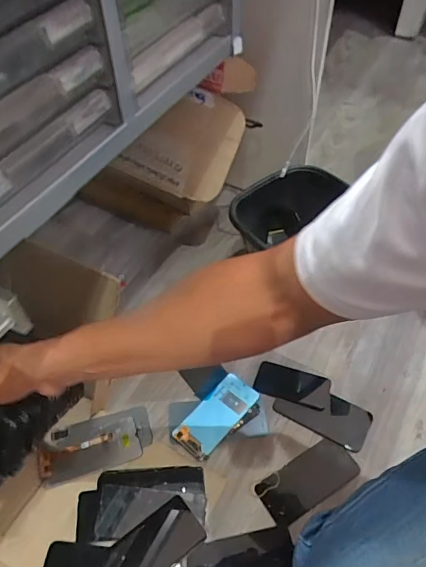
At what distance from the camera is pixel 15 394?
0.452 metres

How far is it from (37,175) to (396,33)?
1.480 meters

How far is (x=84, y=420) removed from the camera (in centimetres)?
72.8

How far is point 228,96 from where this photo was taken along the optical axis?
2.861ft

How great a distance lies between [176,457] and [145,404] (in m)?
0.107

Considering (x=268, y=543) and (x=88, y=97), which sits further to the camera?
(x=268, y=543)

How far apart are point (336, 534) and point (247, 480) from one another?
30.4cm

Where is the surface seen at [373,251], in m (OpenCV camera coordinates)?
(0.098, -0.019, 0.274)

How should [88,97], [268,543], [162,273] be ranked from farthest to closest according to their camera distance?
[162,273], [268,543], [88,97]

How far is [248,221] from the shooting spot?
83.5 cm

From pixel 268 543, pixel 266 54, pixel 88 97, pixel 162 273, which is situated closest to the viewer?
pixel 88 97

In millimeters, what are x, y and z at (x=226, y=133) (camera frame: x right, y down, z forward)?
(27, -282, 869)

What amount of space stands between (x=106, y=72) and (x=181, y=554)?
0.621 m

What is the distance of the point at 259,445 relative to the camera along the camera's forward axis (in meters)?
0.714

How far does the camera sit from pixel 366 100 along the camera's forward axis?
1.375m

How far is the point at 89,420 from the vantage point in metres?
0.728

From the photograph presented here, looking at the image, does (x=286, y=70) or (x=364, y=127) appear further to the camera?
(x=364, y=127)

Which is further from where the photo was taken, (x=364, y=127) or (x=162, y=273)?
(x=364, y=127)

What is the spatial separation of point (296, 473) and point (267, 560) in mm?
134

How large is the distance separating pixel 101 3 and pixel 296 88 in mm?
513

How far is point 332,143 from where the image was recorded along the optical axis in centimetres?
122.3

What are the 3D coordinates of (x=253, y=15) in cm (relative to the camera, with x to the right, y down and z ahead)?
(6.3, -41.3, 72.0)

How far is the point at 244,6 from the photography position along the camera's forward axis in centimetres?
70.1
